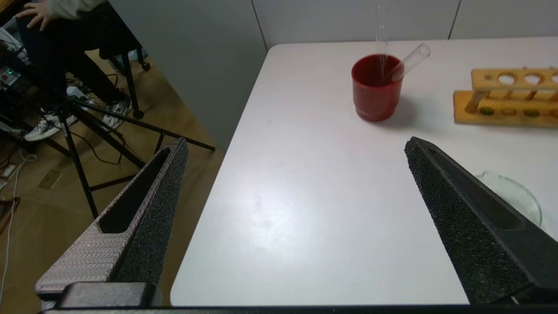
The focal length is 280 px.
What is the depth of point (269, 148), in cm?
53.2
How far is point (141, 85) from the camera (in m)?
2.315
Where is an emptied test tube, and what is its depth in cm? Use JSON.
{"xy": [419, 55], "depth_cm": 40.2}
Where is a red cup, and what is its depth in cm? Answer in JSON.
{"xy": [376, 94], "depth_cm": 44.1}
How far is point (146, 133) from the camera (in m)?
1.829
